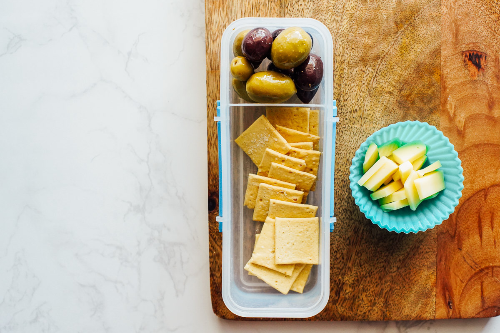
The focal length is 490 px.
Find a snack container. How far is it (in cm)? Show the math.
Pixel: (240, 167)
Edge pixels: (265, 317), (277, 20)
Apparent size = sqrt((277 - 265)^2 + (317 - 20)^2) = 297 px
Real size ≈ 19.6 cm
Distance from the camera = focal length * real size / apparent size = 490 * 19.6 / 297 = 32.3 cm
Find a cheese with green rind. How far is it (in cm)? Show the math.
Pixel: (412, 190)
Edge pixels: (411, 170), (413, 210)
Apparent size = sqrt((413 - 411)^2 + (210 - 170)^2) = 40 px
Real size ≈ 2.4 cm
Distance from the camera = focal length * real size / apparent size = 490 * 2.4 / 40 = 29.4 cm
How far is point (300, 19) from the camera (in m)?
0.319
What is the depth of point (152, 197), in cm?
35.8
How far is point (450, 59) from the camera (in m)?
0.332
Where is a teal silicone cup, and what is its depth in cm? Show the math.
Pixel: (426, 207)
Edge pixels: (389, 230), (435, 127)
Apparent size = sqrt((435 - 389)^2 + (230 - 127)^2) = 113 px
Real size ≈ 7.2 cm
Distance from the camera = focal length * real size / apparent size = 490 * 7.2 / 113 = 31.2 cm
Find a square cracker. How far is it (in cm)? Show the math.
Pixel: (275, 276)
Edge pixels: (245, 269), (294, 280)
Apparent size = sqrt((294 - 245)^2 + (280 - 269)^2) = 50 px
Real size ≈ 3.3 cm
Distance from the camera = focal length * real size / apparent size = 490 * 3.3 / 50 = 32.3 cm
